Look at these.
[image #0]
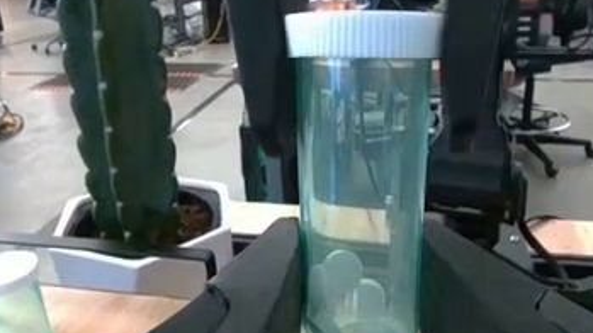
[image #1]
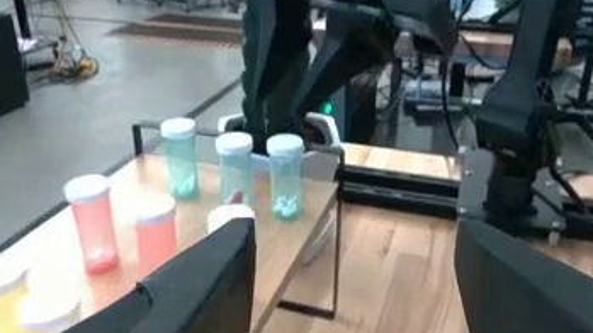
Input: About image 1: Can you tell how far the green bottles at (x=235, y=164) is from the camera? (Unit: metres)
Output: Roughly 0.41 meters.
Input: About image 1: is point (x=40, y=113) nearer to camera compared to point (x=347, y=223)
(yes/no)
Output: no
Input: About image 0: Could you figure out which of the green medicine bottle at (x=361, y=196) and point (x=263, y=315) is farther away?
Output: The green medicine bottle at (x=361, y=196), by depth.
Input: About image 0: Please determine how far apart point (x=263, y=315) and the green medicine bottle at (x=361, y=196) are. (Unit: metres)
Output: Looks like 0.03 meters.
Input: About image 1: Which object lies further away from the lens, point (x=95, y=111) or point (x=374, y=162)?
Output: Point (x=95, y=111) is further.
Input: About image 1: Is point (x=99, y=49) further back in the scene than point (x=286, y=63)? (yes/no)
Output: yes
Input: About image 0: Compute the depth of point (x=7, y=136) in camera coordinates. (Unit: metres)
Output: Depth: 3.57 meters.
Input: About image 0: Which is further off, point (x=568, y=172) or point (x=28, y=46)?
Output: Point (x=28, y=46) lies farther out.
